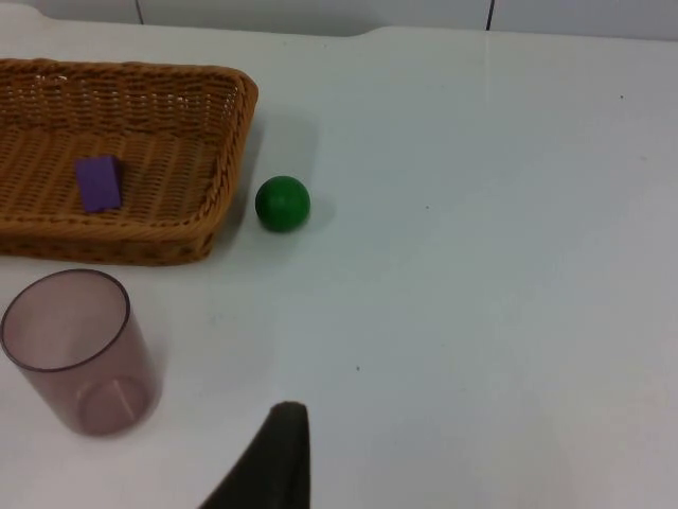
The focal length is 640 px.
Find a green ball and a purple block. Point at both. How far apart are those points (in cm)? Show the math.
Green ball: at (283, 203), depth ≈ 50.8 cm
Purple block: at (99, 183), depth ≈ 51.5 cm
Difference across the image ≈ 14.7 cm
Depth difference = 51.5 - 50.8 = 0.7 cm
Total distance = √(difference across the image² + depth difference²) = √(14.7² + 0.7²) = 14.7 cm
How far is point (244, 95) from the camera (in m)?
0.55
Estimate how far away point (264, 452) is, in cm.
9.5
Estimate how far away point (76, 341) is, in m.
0.41
